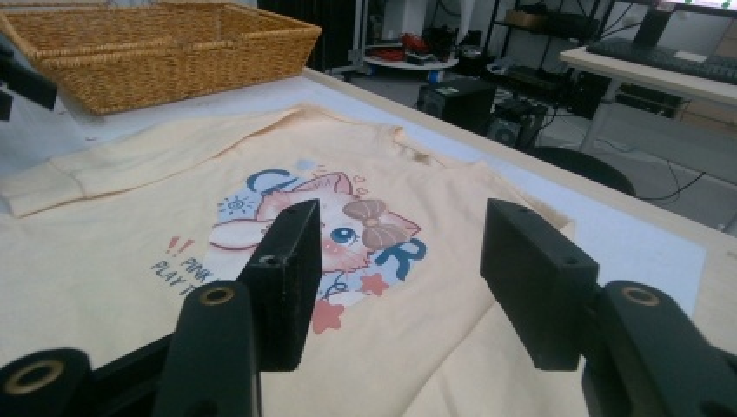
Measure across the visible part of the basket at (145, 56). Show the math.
Actual size ≈ 37.9 cm
Opposite edges: (30, 64), (310, 49)
Apparent size = sqrt((310 - 30)^2 + (64 - 49)^2) = 280 px
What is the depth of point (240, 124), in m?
0.48
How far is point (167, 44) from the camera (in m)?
0.48
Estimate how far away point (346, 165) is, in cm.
43.3
